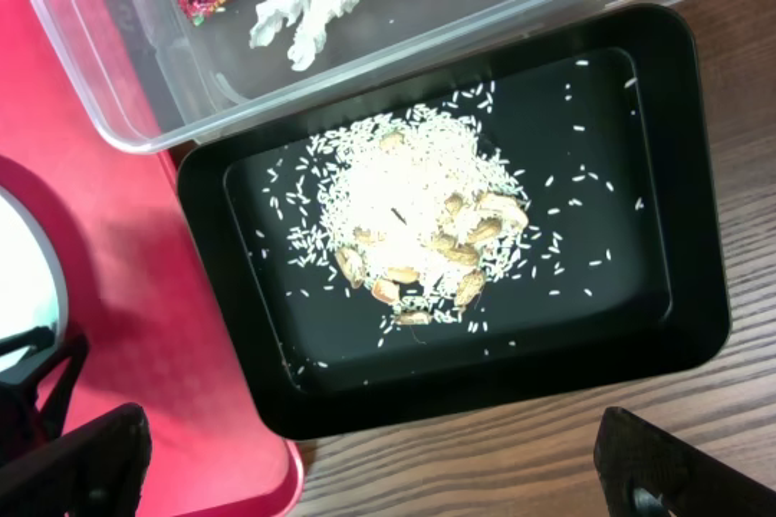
Starting from the current fingertip position, how should the arm move in the gripper frame to reach the red tray near (5, 122)?
1. right by 243 millimetres, up by 26 millimetres, forward by 239 millimetres
2. left by 243 millimetres, up by 26 millimetres, forward by 239 millimetres
3. left by 243 millimetres, down by 26 millimetres, forward by 239 millimetres
4. right by 243 millimetres, down by 26 millimetres, forward by 239 millimetres
2. left by 243 millimetres, up by 26 millimetres, forward by 239 millimetres

Left or right: which way must the jaws travel to line up with the black tray near (645, 329)?
1. right
2. left
1. right

What is the forward (approach-axis) distance from the jaw tips to the black tray near (645, 329)?
1. 165 millimetres
2. 250 millimetres
1. 165 millimetres

